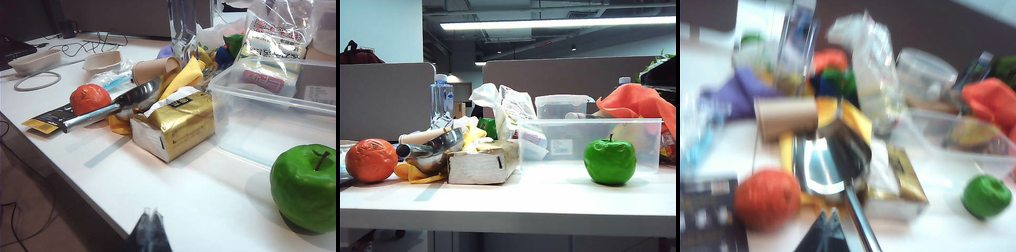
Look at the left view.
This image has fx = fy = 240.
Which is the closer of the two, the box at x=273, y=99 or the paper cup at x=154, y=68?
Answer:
The nearer one is the box.
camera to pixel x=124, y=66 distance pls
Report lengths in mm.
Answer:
I'd estimate 677mm.
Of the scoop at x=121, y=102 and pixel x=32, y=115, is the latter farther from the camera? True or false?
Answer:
True
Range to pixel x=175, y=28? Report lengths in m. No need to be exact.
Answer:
That's 0.56m.
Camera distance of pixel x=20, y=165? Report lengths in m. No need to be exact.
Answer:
Depth: 1.74m.
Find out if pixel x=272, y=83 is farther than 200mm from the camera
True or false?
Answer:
True
